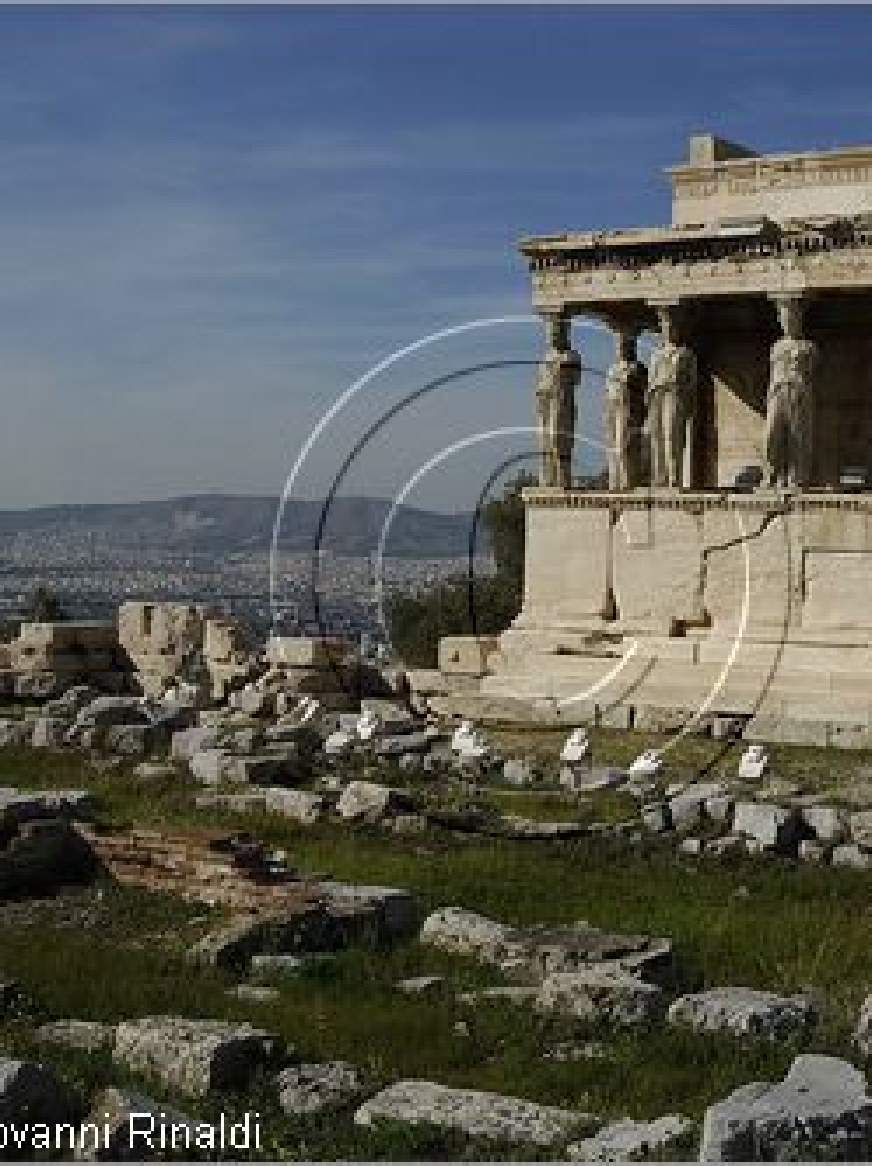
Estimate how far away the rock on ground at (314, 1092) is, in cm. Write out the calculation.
Opposite edges: (274, 1093), (367, 1085)
Actual size: about 32.2 cm
Size in the image = sqrt((367 - 274)^2 + (1093 - 1085)^2) = 93 px
Focal length: about 1900 px
Depth = focal length * actual size / size in the image = 1900 * 32.2 / 93 = 657.8 cm
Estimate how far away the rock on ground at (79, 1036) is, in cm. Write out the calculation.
Opposite edges: (35, 1030), (113, 1040)
Actual size: about 29.9 cm
Size in the image = sqrt((113 - 35)^2 + (1040 - 1030)^2) = 79 px
Depth = focal length * actual size / size in the image = 1900 * 29.9 / 79 = 719.1 cm
